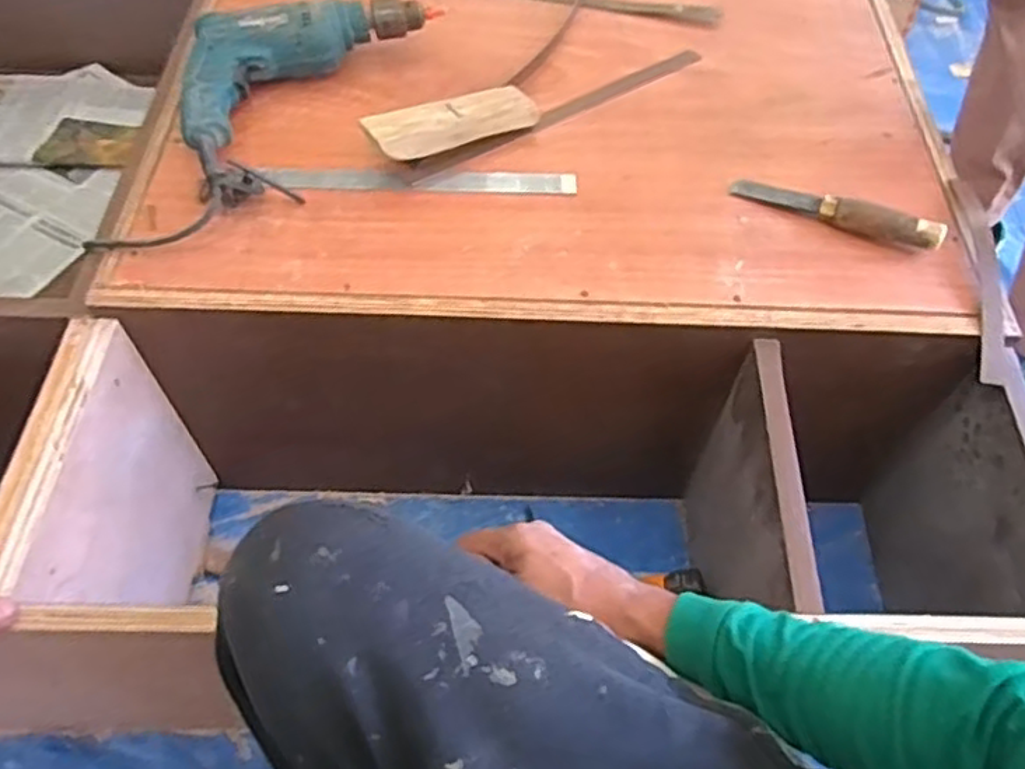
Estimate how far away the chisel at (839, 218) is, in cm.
78.3
